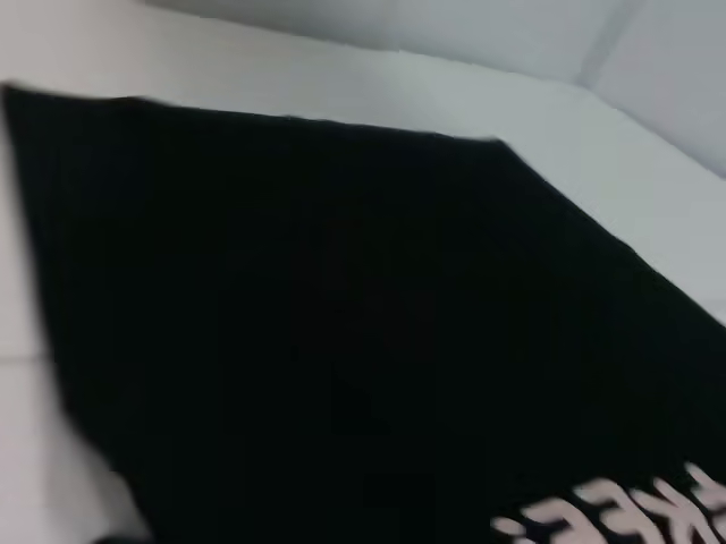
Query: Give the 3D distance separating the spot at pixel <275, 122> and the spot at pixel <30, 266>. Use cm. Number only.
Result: 29.5
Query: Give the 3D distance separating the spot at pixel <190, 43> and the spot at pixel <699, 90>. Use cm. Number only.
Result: 74.2
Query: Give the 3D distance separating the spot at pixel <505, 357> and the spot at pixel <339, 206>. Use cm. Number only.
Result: 17.7
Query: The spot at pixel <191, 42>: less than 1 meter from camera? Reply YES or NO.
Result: YES
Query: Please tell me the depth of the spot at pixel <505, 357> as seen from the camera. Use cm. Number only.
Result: 44.7
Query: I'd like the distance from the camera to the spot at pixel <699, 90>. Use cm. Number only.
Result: 102.3
